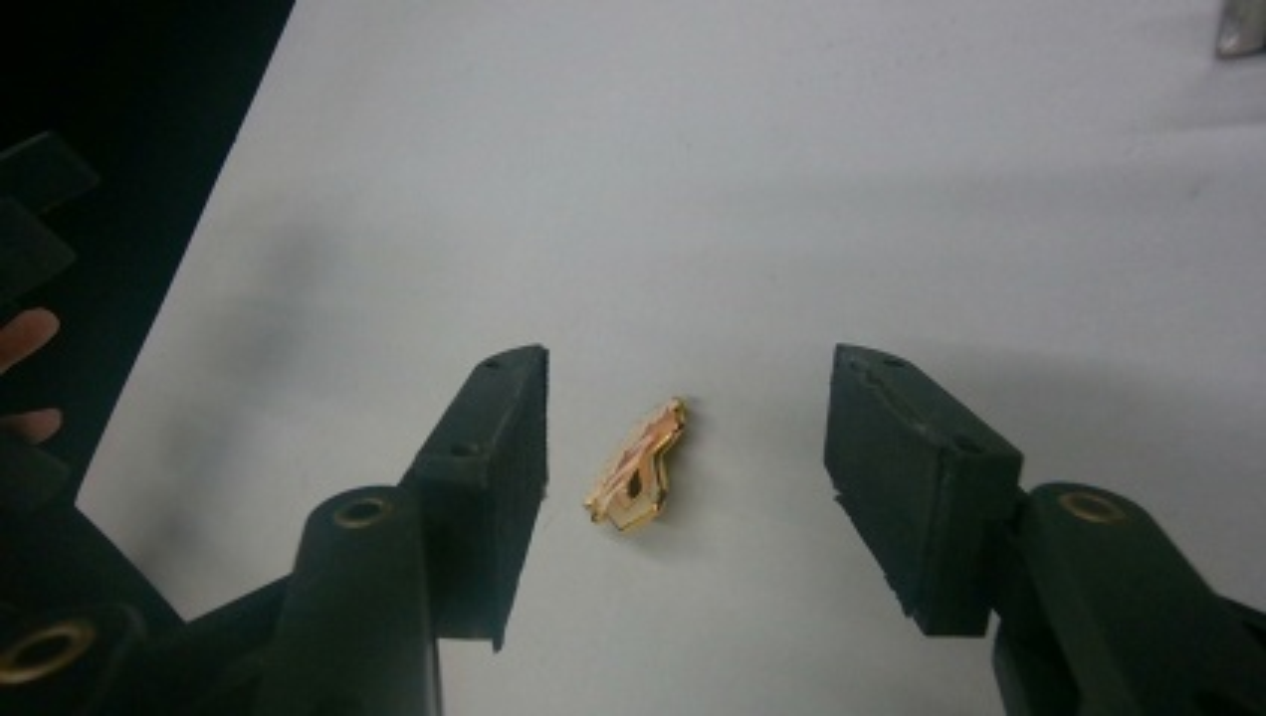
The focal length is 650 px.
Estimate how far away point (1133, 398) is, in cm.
11.4
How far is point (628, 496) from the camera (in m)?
0.159
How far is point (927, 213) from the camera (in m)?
0.146
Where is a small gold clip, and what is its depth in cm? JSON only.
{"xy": [640, 460], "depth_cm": 16.0}
